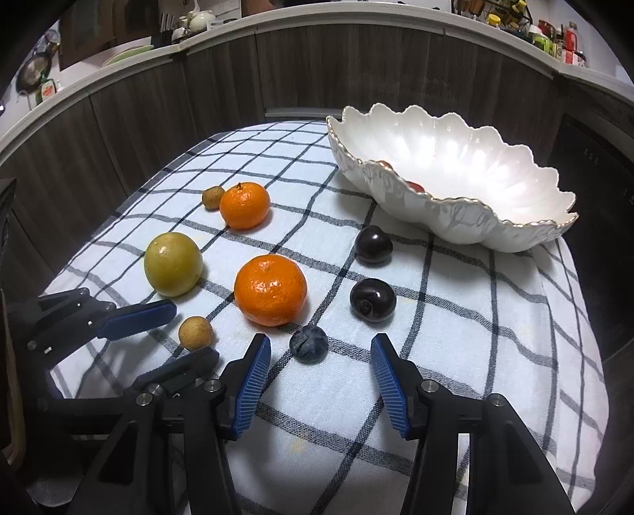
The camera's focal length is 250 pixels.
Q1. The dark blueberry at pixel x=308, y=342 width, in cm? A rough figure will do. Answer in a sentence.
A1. The span of the dark blueberry at pixel x=308, y=342 from edge to edge is 2 cm.

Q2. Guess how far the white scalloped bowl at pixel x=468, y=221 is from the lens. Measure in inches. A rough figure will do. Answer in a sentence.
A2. The z-distance from the camera to the white scalloped bowl at pixel x=468, y=221 is 5 in.

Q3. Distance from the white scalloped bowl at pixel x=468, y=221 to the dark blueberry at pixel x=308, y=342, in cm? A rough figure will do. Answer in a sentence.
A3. The dark blueberry at pixel x=308, y=342 and the white scalloped bowl at pixel x=468, y=221 sit about 12 cm from each other.

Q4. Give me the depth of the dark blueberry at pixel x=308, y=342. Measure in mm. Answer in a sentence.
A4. The z-distance from the camera to the dark blueberry at pixel x=308, y=342 is 130 mm.

